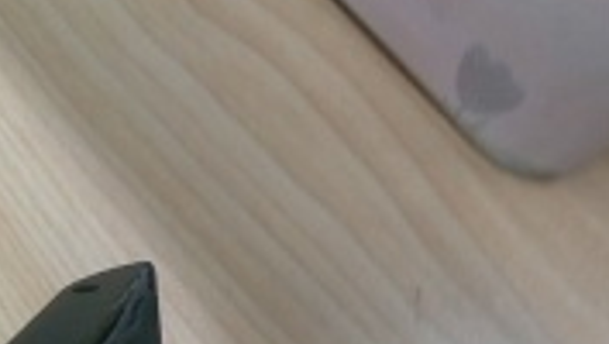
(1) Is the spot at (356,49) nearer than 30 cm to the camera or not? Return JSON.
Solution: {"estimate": true}
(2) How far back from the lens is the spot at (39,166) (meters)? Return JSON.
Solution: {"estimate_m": 0.177}
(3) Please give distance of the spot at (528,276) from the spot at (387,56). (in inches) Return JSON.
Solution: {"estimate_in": 2.8}
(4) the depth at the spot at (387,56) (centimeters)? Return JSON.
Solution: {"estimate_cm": 21.1}
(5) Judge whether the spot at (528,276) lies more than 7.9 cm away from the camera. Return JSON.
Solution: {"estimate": true}
